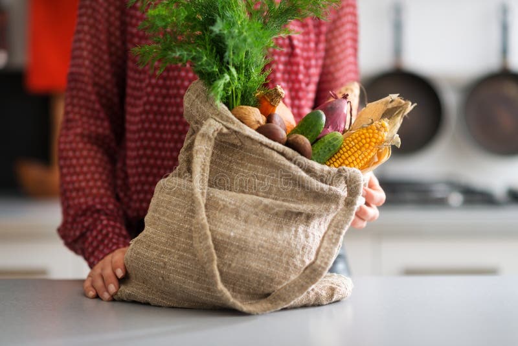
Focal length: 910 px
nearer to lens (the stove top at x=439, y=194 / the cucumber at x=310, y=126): cucumber
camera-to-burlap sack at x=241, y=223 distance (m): 1.30
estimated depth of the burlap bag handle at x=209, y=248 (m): 1.28
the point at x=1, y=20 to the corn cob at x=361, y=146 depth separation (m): 1.98
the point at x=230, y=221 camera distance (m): 1.30
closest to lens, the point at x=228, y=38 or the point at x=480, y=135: point at x=228, y=38
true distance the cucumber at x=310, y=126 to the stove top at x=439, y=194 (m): 1.69
